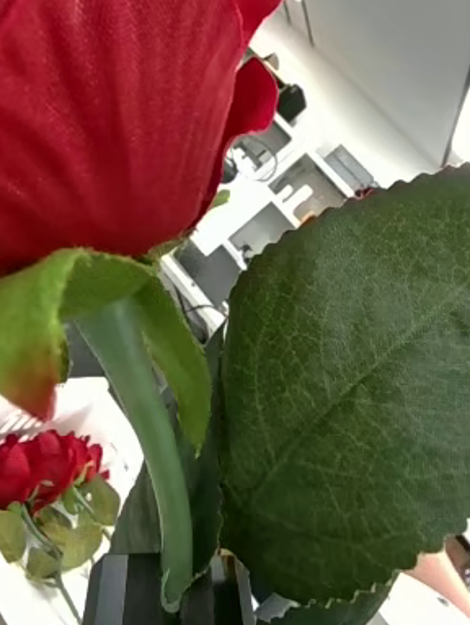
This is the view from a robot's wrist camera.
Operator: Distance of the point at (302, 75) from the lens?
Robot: about 211.7 in
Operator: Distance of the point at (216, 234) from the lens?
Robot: about 118.9 in
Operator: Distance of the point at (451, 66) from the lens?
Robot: about 154.5 in
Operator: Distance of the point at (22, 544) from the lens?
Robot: about 23.8 in
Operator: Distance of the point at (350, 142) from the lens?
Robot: about 209.4 in
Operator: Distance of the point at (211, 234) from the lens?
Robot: about 118.9 in
